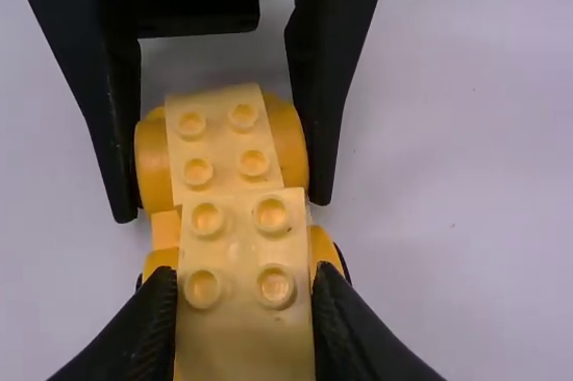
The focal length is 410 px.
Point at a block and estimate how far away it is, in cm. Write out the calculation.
Pixel: (222, 153)
Edges: (168, 152), (271, 135)
Span in the image = sqrt((271 - 168)^2 + (152 - 135)^2) = 104 px
Actual span: about 3.1 cm
Distance = focal length * actual span / span in the image = 410 * 3.1 / 104 = 12.2 cm
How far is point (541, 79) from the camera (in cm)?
18.4
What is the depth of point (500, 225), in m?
0.151
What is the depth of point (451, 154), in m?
0.166
